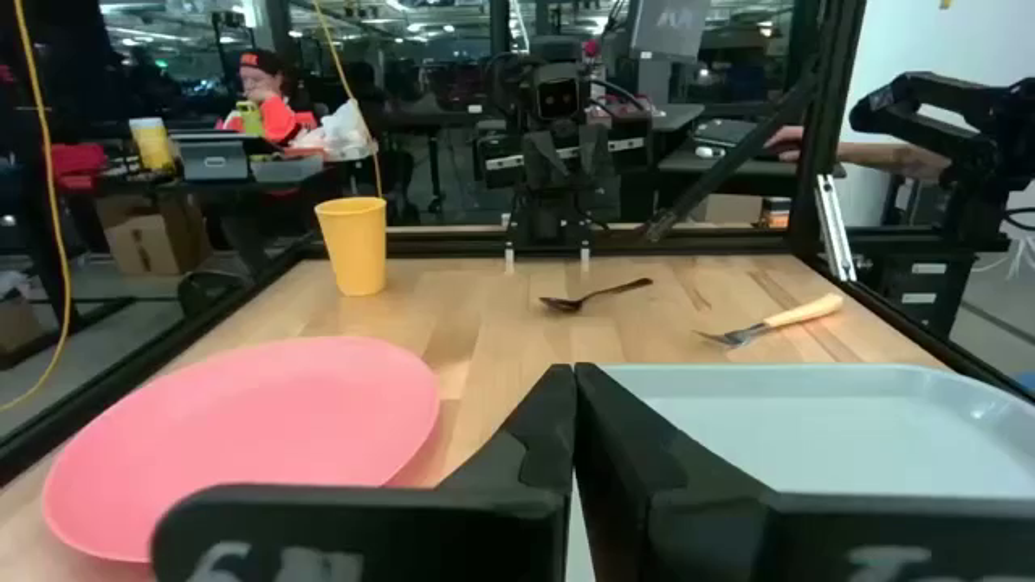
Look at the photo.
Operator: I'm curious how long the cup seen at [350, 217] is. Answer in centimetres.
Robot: Best guess, 11.9 centimetres.
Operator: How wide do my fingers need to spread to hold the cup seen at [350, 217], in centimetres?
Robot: 6.7 centimetres wide.
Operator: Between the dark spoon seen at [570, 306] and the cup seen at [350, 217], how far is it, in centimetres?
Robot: The distance is about 27.3 centimetres.
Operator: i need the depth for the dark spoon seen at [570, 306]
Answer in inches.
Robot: Roughly 23.1 inches from the viewpoint.
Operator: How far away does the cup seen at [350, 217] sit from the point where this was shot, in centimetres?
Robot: 60.3 centimetres or so.
